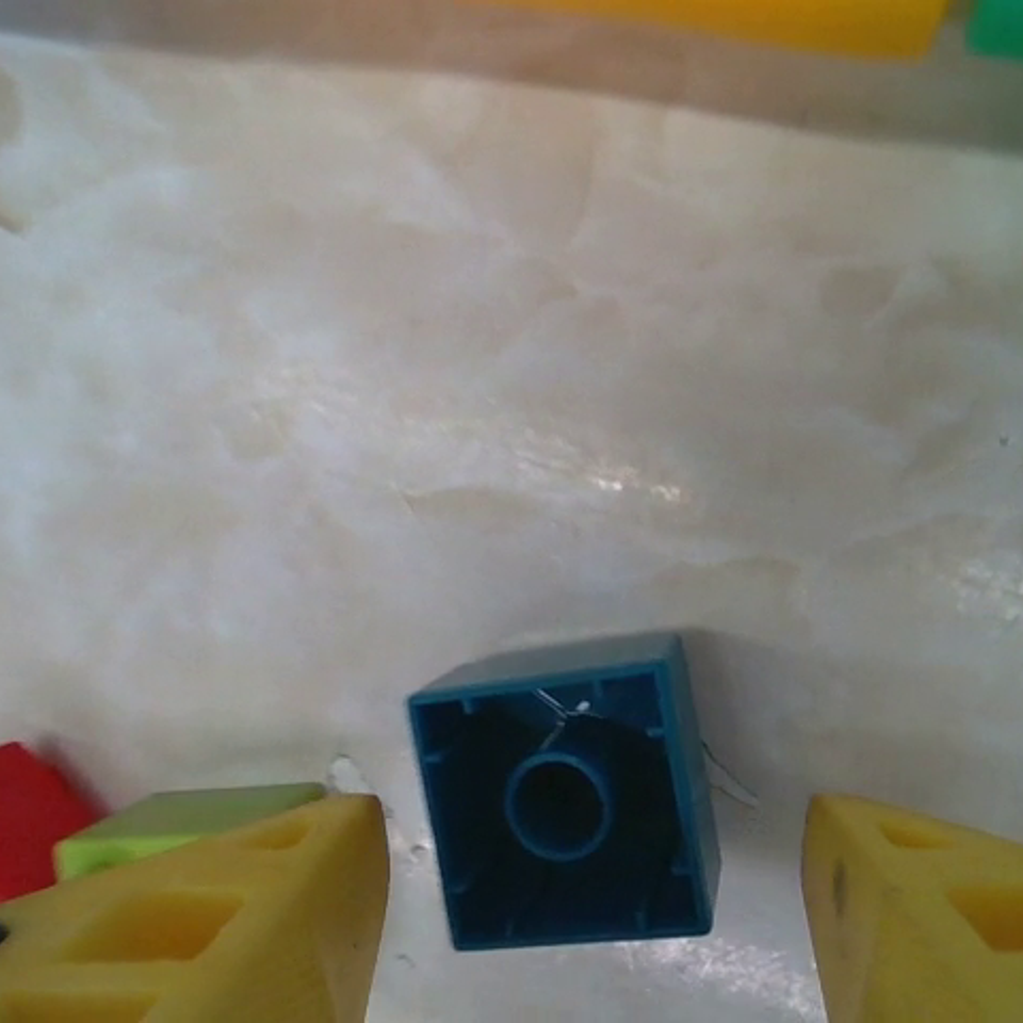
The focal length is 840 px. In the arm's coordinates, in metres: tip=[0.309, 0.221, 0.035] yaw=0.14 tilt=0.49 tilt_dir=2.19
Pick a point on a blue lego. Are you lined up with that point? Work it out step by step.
Blue lego: pixel (559, 755)
Going straight down, the gripper lands at: (605, 821)
Error right in the image ≈ -0.004 m
Error up in the image ≈ 0.009 m
Image right, in the arm's axes = (cos(yaw), sin(yaw)) = (cos(0.14), sin(0.14)) = (0.990, 0.140)
Image up, in the arm's axes = (-sin(yaw), cos(yaw)) = (-0.140, 0.990)
Move = error right × image right + error up × image up = -0.004 × (0.990, 0.140) + 0.009 × (-0.140, 0.990) = (-0.005, 0.008) m
Target = tip + move = (0.309, 0.221) + (-0.005, 0.008) = (0.304, 0.229) m
Distance to move = √((-0.005)² + 0.008²) = 0.009 m
Lined up (within 0.02 m)? 0.009 < 0.02, so yes
